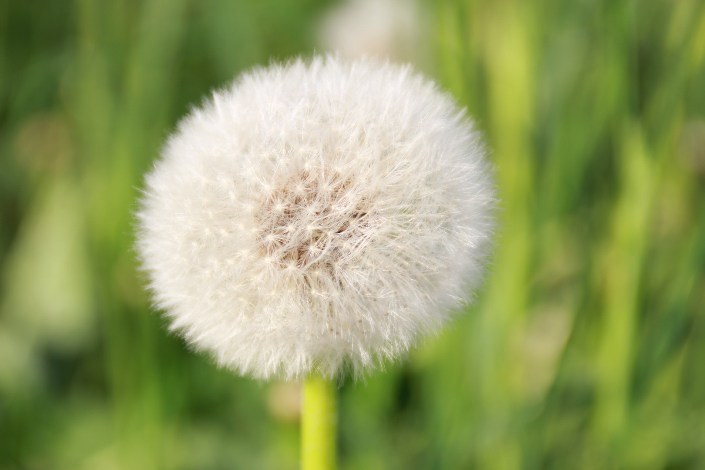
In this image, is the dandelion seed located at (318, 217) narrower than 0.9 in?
no
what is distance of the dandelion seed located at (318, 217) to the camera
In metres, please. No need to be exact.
0.10
